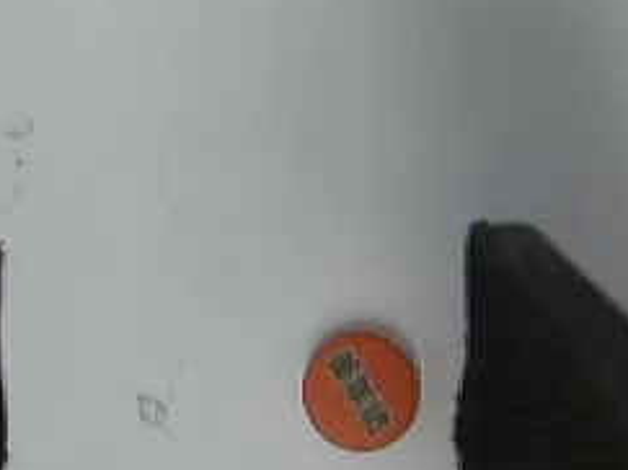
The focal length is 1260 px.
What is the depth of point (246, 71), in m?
0.34
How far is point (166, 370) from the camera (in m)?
0.33
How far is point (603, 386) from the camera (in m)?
0.09
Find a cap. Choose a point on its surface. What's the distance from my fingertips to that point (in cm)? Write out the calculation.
Where the fingertips would meet: pixel (234, 329), depth ≈ 12.1 cm
Cap: pixel (360, 386), depth ≈ 31.3 cm
Forward = object depth - fingertip depth = 31.3 - 12.1 = 19.2 cm
Right of the fingertips ≈ 2.9 cm
Down from the fingertips ≈ 5.4 cm
Straight-line distance = sqrt(forward^2 + right^2 + down^2) = sqrt(19.2^2 + 2.9^2 + 5.4^2) = 20.2 cm
